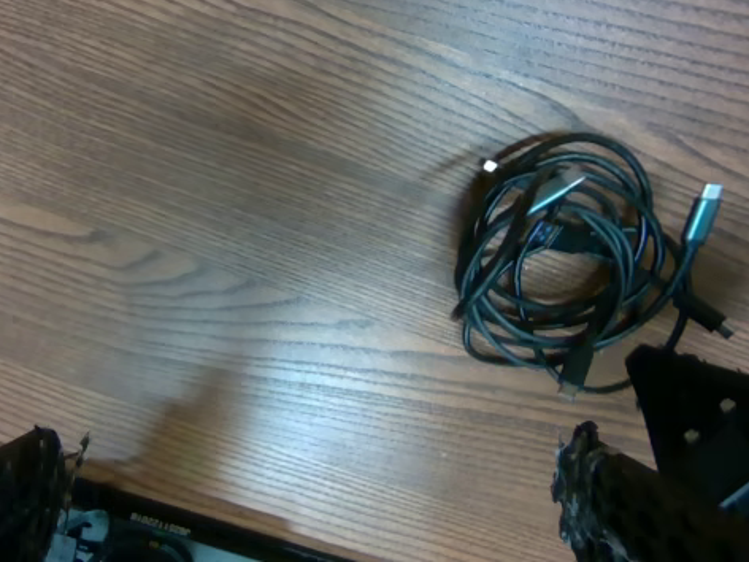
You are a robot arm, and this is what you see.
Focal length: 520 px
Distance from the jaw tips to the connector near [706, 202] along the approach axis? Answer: roughly 204 mm
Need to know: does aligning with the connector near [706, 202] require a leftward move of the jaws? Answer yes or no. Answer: no
